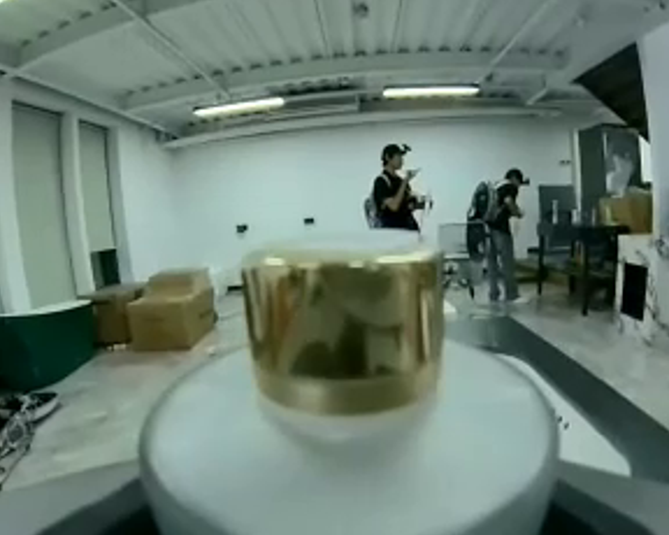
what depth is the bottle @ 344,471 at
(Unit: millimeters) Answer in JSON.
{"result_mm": 59}

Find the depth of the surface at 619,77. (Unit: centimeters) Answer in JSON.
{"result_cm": 297.1}

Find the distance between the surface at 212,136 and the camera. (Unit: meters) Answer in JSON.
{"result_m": 4.762}

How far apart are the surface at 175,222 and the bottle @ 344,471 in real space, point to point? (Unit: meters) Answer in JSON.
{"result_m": 5.736}

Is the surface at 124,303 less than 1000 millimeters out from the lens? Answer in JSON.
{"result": false}

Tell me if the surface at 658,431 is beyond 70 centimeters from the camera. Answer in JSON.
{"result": false}

